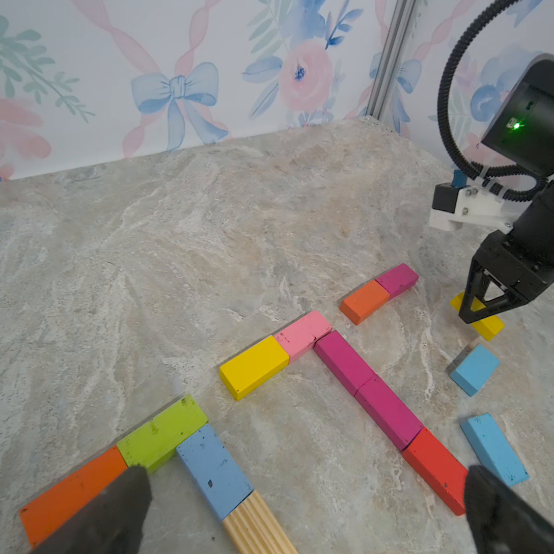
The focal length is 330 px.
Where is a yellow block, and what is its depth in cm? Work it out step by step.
Location: (257, 364)
Edge pixels: (226, 385), (281, 346)
Size in pixels = √((281 − 226)² + (385 − 346)²) = 67 px
Real size ≈ 6.2 cm
Depth = focal length × real size ÷ size in pixels = 330 × 6.2 ÷ 67 = 30.5 cm
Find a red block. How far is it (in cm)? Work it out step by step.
Location: (434, 462)
Edge pixels: (428, 484), (456, 459)
Size in pixels = √((456 − 428)² + (484 − 459)²) = 38 px
Real size ≈ 3.2 cm
Depth = focal length × real size ÷ size in pixels = 330 × 3.2 ÷ 38 = 27.8 cm
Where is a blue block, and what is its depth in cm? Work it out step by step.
Location: (221, 481)
Edge pixels: (190, 436), (237, 505)
Size in pixels = √((237 − 190)² + (505 − 436)²) = 83 px
Real size ≈ 5.9 cm
Depth = focal length × real size ÷ size in pixels = 330 × 5.9 ÷ 83 = 23.5 cm
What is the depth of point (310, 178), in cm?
56.1
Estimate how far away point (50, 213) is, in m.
0.396
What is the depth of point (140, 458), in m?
0.242
